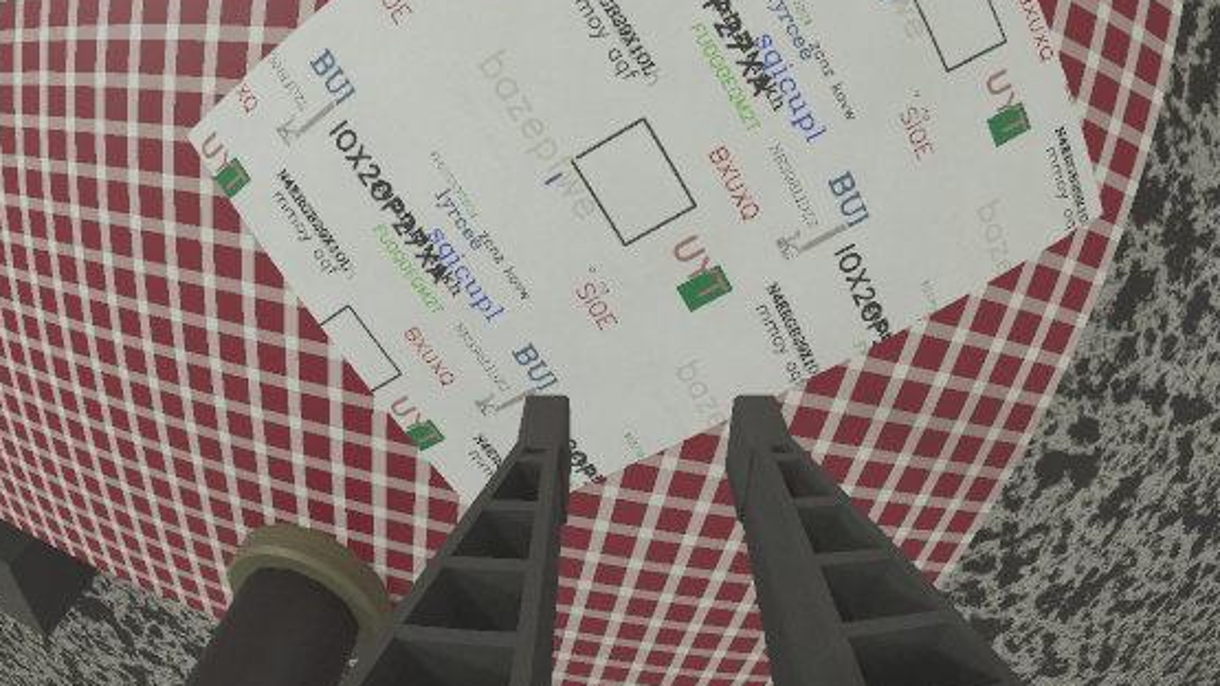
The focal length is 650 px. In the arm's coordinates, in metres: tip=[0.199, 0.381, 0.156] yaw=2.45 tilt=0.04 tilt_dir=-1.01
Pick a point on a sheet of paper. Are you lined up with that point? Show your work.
Sheet of paper: pixel (660, 126)
Spot straight below the gripper: (643, 268)
Offset right in the image ≈ 0.005 m
Offset up in the image ≈ 0.049 m
Image right, in the arm's axes = (cos(yaw), sin(yaw)) = (cos(2.45), sin(2.45)) = (-0.770, 0.638)
Image up, in the arm's axes = (-sin(yaw), cos(yaw)) = (-0.638, -0.770)
Move = offset right * image right + offset up * image up = 0.005 * (-0.770, 0.638) + 0.049 * (-0.638, -0.770) = (-0.035, -0.035) m
Target = tip + move = (0.199, 0.381) + (-0.035, -0.035) = (0.164, 0.346) m
Distance to move = sqrt((-0.035)^2 + (-0.035)^2) = 0.049 m
Lined up (within 0.02 m)? 0.049 >= 0.02, so no
